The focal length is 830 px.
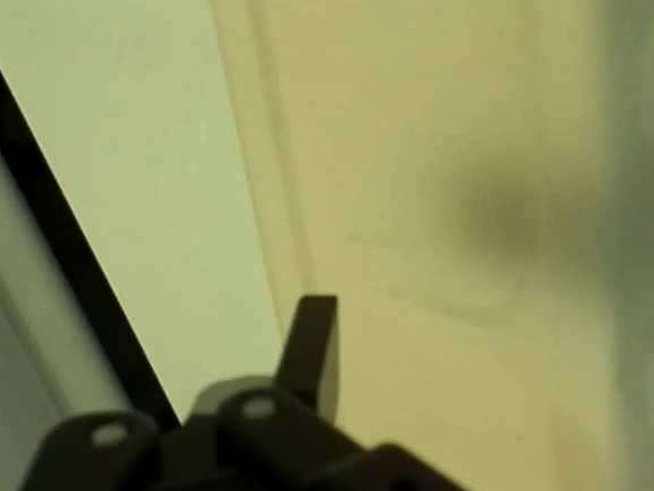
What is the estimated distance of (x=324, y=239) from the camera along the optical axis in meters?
0.227

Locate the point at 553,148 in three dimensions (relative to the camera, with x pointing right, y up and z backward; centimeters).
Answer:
(5.0, 2.2, -17.9)

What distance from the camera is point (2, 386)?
1.494ft

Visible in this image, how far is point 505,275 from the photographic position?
201mm

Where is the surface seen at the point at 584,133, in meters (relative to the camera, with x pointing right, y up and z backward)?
(0.056, 0.024, -0.174)

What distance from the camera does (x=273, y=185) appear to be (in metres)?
0.230

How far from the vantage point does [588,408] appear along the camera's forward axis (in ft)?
0.682

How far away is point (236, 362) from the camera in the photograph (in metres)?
0.387

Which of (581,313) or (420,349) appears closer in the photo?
(581,313)

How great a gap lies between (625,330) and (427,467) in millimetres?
118

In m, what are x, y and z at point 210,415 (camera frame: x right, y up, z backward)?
(-0.017, -0.025, -0.123)

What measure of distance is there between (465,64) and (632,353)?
83mm

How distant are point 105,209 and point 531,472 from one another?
243 mm

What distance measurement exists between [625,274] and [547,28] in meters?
0.061

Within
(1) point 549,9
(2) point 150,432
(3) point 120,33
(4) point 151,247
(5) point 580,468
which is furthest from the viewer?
(4) point 151,247

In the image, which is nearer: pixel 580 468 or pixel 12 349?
pixel 580 468

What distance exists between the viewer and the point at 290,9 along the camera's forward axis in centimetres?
20.3

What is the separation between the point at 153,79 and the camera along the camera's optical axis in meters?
0.347

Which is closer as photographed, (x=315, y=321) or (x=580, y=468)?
(x=315, y=321)

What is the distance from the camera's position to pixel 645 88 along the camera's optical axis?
0.174 meters

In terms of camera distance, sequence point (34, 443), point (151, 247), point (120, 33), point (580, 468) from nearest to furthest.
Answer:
point (580, 468) → point (120, 33) → point (151, 247) → point (34, 443)

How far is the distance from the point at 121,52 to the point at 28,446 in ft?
0.749
